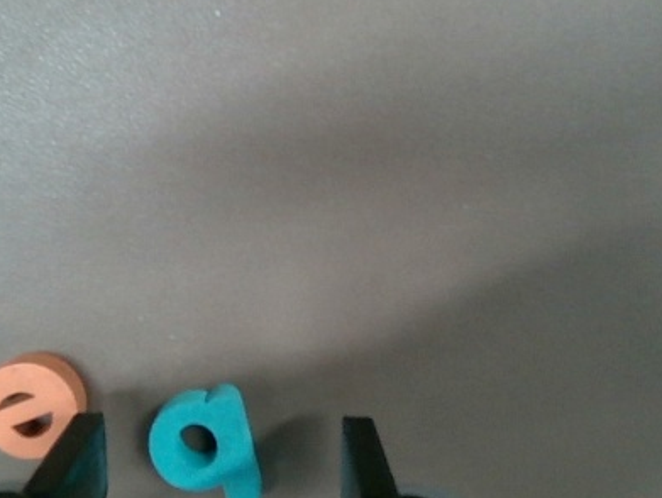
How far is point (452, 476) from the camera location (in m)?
0.180

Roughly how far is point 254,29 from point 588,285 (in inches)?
4.12

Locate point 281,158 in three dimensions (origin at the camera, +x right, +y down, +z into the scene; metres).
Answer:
(-0.012, -0.022, 0.159)

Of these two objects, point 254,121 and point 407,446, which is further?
point 407,446

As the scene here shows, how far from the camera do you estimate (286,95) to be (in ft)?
0.511

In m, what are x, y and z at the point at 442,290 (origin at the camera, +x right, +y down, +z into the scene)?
(0.028, 0.010, 0.169)

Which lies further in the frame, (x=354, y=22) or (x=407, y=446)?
(x=407, y=446)

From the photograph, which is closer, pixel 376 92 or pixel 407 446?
pixel 376 92

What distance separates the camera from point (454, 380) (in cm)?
17.5

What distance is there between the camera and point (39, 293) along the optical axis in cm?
16.0

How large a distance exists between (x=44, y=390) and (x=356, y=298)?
0.081m

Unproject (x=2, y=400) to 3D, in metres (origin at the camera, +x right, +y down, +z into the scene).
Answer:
(-0.082, 0.038, 0.159)

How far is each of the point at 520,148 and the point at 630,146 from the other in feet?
0.089

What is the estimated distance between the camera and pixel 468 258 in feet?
0.552

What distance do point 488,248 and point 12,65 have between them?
12.5cm

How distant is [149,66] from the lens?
151mm

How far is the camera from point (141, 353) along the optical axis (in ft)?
0.544

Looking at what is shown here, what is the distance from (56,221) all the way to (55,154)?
1.6 centimetres

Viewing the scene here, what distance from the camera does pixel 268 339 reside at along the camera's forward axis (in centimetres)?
16.8

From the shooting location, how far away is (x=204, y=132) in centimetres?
15.6

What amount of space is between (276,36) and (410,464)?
0.379 feet
